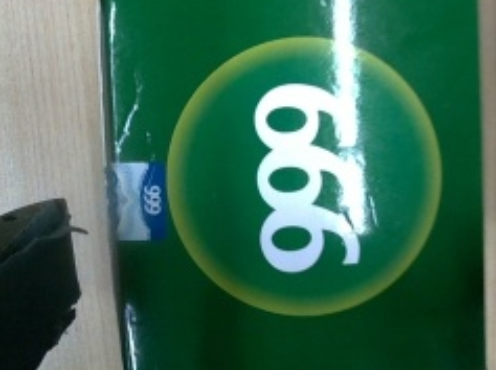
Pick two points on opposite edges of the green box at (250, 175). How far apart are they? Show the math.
Real span ≈ 7.3 cm
Edge pixels: (109, 183), (479, 164)
Apparent span = √((479 - 109)² + (183 - 164)²) = 370 px
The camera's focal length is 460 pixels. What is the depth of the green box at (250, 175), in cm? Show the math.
Depth = focal length × real span / apparent span = 460 × 7.3 / 370 = 9.1 cm
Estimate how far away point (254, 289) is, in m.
0.09
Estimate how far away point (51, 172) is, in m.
0.16
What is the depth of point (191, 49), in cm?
8.6
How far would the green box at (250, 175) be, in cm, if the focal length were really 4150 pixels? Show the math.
Depth = focal length × real span / apparent span = 4150 × 7.3 / 370 = 81.9 cm
